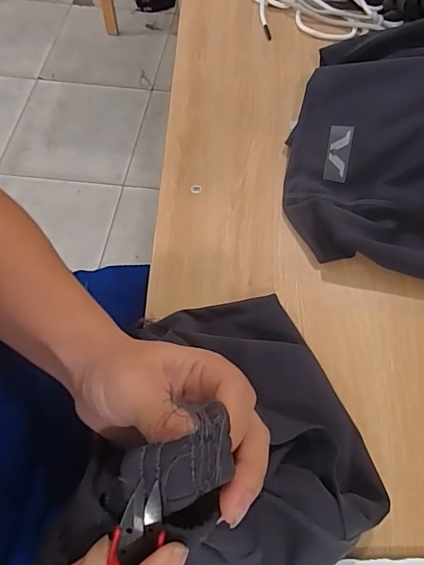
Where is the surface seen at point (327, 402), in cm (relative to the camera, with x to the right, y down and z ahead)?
(10.2, 9.8, 35.1)

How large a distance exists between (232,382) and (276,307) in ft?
0.645

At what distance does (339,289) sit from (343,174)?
12.4cm

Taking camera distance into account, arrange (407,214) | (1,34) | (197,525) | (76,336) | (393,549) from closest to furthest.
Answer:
1. (197,525)
2. (76,336)
3. (393,549)
4. (407,214)
5. (1,34)

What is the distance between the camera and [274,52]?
0.534 meters

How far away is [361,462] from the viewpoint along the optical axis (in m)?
0.332

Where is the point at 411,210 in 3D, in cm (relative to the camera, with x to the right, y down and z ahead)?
(20.3, -7.2, 39.2)

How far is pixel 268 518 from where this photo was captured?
296mm

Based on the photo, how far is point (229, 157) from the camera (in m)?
0.482

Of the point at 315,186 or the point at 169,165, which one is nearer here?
the point at 315,186

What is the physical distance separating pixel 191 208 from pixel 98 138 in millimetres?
1143

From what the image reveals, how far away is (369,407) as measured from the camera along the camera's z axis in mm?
365

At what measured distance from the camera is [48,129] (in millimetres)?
1548

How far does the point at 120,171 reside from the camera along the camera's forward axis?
141.7 cm

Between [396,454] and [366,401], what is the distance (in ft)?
0.158

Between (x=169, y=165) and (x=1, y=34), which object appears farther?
(x=1, y=34)

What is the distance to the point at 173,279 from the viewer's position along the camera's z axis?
0.435 metres

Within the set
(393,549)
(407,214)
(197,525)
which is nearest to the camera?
(197,525)

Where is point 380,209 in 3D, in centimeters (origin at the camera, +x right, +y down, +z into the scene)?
(17.6, -7.5, 40.4)

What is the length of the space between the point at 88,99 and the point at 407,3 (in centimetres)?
127.6

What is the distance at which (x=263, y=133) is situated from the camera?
48.8 cm

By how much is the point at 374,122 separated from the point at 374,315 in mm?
194

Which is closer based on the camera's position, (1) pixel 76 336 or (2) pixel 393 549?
(1) pixel 76 336
